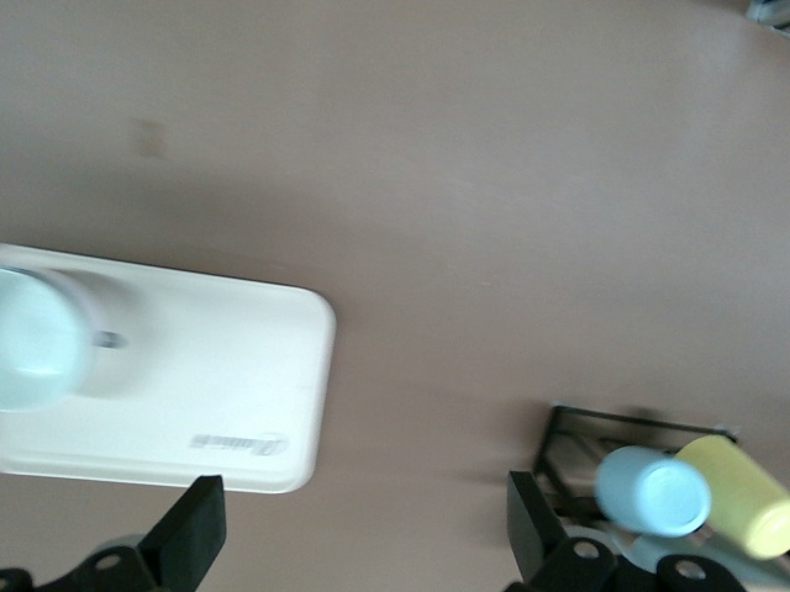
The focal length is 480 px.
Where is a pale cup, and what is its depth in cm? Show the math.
Position in the image: (37, 341)
Edge pixels: (61, 274), (61, 400)
Apparent size = 400 − 274 = 126 px
Real size ≈ 10.7 cm
Distance = focal length × real size / apparent size = 480 × 10.7 / 126 = 40.8 cm
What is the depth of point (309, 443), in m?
0.493
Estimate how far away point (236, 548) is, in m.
0.515
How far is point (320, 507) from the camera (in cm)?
51.6
